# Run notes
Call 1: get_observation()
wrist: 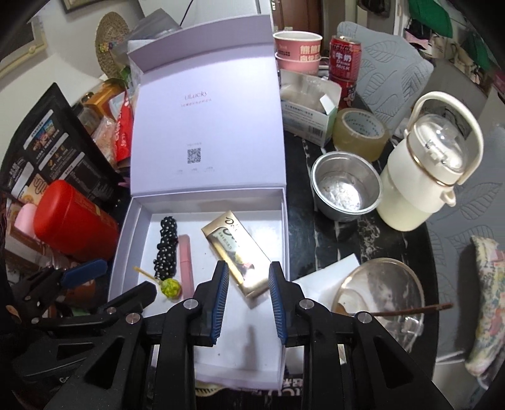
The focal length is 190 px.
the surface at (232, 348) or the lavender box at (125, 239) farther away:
the lavender box at (125, 239)
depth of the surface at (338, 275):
22 cm
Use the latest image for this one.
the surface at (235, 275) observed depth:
20 cm
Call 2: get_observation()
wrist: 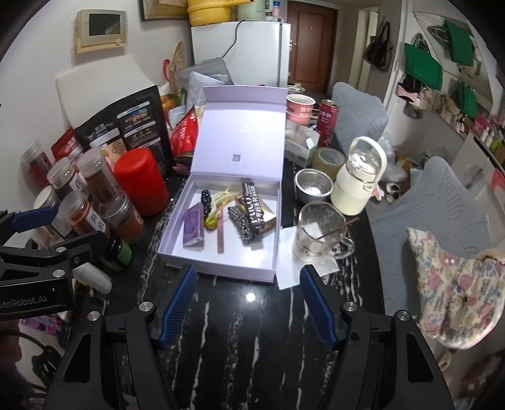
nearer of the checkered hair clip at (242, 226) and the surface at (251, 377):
the surface at (251, 377)
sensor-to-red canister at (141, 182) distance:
37 cm
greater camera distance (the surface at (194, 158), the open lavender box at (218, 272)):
the surface at (194, 158)
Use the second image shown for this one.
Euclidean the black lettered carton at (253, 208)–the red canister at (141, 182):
25 cm
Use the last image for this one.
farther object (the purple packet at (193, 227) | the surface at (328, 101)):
the surface at (328, 101)
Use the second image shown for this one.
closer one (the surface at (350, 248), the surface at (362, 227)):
the surface at (350, 248)
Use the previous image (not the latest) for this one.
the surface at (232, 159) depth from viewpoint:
22 cm
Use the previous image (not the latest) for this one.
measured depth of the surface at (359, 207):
24 cm
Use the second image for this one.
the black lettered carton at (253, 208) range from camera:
39 cm
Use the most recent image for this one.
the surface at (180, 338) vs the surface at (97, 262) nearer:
the surface at (180, 338)
